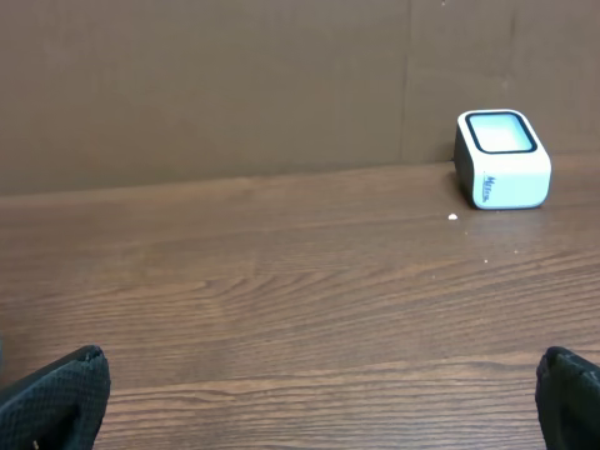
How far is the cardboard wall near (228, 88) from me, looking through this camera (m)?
0.584m.
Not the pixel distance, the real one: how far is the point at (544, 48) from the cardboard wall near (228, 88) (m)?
0.450m.
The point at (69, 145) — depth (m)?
0.629m.
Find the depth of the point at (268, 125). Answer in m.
0.610m.
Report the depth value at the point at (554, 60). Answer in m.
0.560m.
